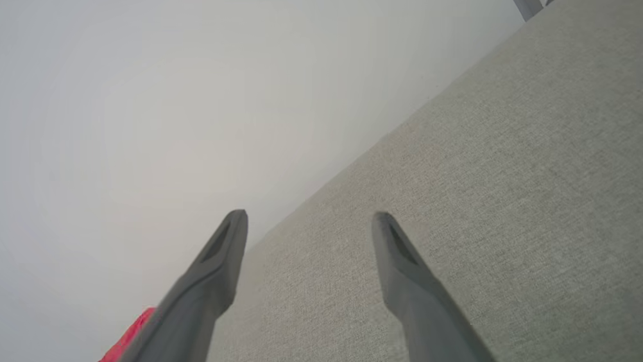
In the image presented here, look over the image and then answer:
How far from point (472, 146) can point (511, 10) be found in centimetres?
34.7

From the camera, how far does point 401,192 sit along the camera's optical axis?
0.293 metres

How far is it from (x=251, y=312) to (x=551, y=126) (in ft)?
1.088

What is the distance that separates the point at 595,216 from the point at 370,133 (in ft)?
1.348

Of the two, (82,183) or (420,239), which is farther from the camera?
(82,183)

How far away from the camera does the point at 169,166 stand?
22.45 inches

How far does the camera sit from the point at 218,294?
0.085m

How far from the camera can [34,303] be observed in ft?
2.319

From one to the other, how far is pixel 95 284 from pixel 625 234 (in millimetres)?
852

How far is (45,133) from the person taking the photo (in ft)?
1.703

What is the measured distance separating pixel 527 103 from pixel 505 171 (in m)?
0.071

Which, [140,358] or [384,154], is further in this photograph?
[384,154]

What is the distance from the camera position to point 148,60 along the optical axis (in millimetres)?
478

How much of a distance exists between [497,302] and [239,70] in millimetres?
460

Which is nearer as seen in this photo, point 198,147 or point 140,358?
point 140,358

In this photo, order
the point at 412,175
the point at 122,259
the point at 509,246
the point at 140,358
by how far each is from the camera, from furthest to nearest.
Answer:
the point at 122,259
the point at 412,175
the point at 509,246
the point at 140,358

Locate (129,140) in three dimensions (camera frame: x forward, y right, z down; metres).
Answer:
(0.540, -0.340, -0.071)

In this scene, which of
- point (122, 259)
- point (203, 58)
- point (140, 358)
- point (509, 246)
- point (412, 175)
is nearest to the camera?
point (140, 358)

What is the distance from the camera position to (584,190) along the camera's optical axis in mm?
183

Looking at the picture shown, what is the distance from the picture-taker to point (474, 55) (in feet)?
1.652

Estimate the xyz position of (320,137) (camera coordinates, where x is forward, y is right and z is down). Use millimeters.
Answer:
(565, -2, -77)

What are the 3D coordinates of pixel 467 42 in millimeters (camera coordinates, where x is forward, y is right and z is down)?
(493, 228, -217)

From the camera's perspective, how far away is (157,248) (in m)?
0.656
